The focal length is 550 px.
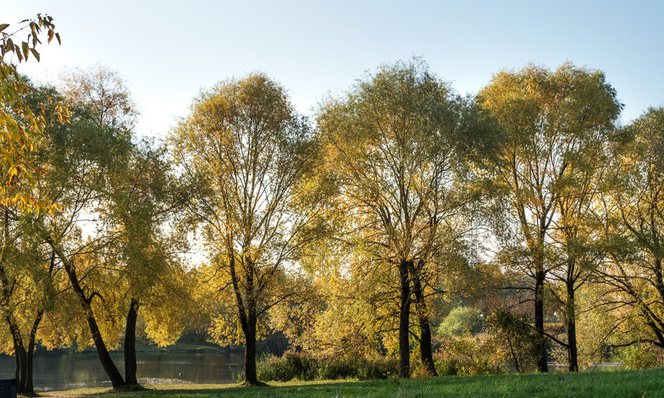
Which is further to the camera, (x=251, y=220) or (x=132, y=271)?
(x=251, y=220)

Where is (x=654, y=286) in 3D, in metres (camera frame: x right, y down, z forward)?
(17.34, 4.75, 29.60)

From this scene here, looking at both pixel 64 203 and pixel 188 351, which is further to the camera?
pixel 188 351

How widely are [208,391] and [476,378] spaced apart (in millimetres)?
10117

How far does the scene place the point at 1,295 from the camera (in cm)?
2027

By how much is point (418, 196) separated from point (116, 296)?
13910mm

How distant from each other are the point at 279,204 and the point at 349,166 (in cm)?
366

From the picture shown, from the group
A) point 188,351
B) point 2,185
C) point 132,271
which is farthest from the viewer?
point 188,351

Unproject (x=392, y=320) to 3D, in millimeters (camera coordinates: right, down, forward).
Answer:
(2936, 5928, 26365)

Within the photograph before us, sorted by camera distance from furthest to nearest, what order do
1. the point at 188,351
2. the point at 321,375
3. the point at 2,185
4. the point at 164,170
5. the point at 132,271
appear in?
the point at 188,351 > the point at 321,375 > the point at 164,170 > the point at 132,271 > the point at 2,185

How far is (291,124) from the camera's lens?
84.1 feet

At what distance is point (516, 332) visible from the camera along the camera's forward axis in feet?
84.8

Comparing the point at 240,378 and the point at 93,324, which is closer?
the point at 93,324

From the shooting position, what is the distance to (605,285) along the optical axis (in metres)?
30.7

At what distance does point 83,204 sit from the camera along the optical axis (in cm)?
2138

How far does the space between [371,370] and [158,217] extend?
13.7 meters

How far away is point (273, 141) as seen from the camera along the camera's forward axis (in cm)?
2547

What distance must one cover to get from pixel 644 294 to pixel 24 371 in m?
31.0

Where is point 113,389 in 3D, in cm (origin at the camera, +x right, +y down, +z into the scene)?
(-940, 815, 2280)

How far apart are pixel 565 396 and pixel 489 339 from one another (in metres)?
18.3

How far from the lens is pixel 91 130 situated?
20.5 meters

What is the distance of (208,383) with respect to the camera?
3079 cm

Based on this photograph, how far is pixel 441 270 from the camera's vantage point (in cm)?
2279
